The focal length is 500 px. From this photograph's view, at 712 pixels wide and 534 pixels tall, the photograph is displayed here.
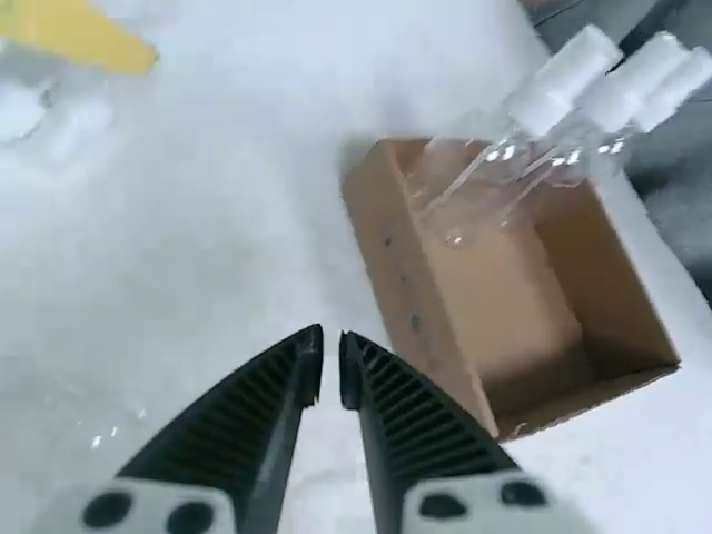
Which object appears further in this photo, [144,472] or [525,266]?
[525,266]

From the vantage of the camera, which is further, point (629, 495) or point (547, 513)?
point (629, 495)

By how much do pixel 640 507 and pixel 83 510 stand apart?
34.8 centimetres

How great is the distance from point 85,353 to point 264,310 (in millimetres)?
78

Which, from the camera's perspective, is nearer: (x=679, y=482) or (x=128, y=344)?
(x=128, y=344)

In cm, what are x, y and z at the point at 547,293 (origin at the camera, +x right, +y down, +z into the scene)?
(12.9, 1.8, 35.7)

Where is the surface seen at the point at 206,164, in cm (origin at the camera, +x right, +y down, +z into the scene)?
(-8.4, -5.4, 26.3)

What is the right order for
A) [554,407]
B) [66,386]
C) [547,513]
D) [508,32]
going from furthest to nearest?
1. [508,32]
2. [554,407]
3. [66,386]
4. [547,513]

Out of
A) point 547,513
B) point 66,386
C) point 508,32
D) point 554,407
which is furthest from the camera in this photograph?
point 508,32

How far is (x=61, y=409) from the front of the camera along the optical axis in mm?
197

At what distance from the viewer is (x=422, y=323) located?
0.254 m

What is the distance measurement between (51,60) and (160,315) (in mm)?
137

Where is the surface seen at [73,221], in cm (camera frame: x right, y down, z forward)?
(-13.0, -2.0, 22.3)

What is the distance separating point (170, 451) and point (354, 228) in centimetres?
21.6

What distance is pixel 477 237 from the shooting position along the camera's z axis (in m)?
0.336

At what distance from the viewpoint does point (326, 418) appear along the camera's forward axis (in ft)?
0.828

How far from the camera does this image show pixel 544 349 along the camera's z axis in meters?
0.334

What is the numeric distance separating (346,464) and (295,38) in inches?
10.34

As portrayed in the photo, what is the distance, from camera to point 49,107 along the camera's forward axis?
236 millimetres

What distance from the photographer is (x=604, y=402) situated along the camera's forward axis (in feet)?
0.889

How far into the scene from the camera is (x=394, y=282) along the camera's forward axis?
269 millimetres

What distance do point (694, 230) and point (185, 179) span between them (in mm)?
421

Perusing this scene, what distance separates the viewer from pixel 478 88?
406mm
